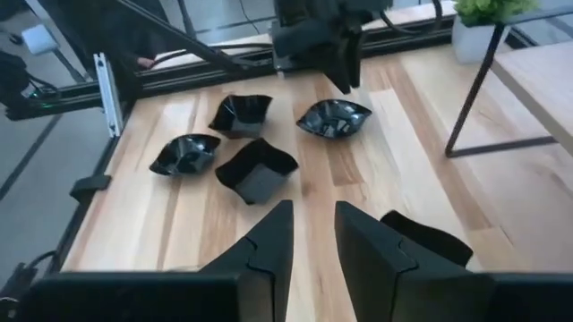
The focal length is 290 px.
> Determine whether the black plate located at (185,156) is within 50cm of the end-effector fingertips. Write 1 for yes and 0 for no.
1
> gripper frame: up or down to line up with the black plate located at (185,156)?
down
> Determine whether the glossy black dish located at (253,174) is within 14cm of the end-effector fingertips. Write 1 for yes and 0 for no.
0
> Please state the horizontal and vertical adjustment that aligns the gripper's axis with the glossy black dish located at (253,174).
5.6cm left, then 10.4cm down
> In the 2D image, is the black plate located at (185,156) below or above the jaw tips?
above
